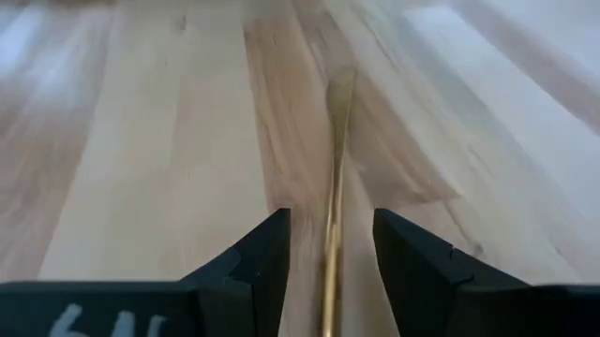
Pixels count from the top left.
Question: How far does the camera sit from point <105, 87> in centimeters? Tell me briefly.
Answer: Its depth is about 19.2 centimetres.

Question: Report the depth value at point <134, 271>. (in centimeters) Tell me briefly.
Answer: 11.6 centimetres.

Question: What depth does the camera see point <399, 78> at in centimeters? Tell me briefly.
Answer: Roughly 19.5 centimetres.

Question: Is it more than 20 centimetres from the camera to point <347, 153>?
Answer: nope

Question: What's the range from the camera to point <321, 75> in centimeters? Tell me briefly.
Answer: I'd estimate 19.9 centimetres.

Question: Say the depth of point <511, 120>. (in centimeters) Tell me briefly.
Answer: Looks like 16.9 centimetres.

Question: If I drew a straight line from point <99, 191> to point <347, 153>, how long would it be in centimeters? Tell me briefly.
Answer: That's roughly 11.9 centimetres.

Question: Estimate the distance from the camera to point <99, 191>. (in centimeters) Tell me briefly.
Answer: The camera is 14.0 centimetres from point <99, 191>.

